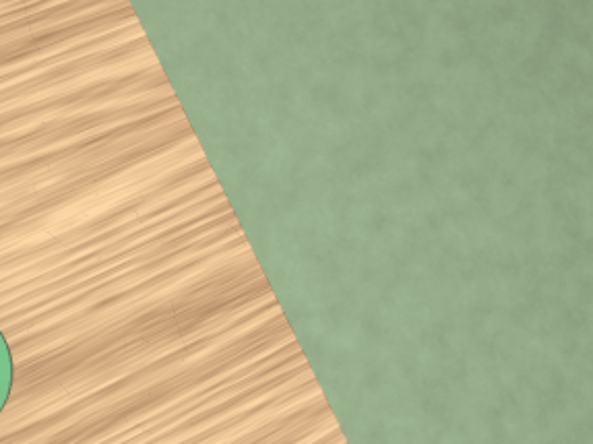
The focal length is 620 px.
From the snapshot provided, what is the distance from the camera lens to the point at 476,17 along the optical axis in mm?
1825

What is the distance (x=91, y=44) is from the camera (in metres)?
0.450

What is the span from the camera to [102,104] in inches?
17.42

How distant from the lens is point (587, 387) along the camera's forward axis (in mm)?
1702

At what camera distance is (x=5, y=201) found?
401 mm

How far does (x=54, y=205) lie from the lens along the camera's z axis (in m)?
0.413

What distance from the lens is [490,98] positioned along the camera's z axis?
70.36 inches

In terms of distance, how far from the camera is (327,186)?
156.5 cm

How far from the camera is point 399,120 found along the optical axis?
1.676 m
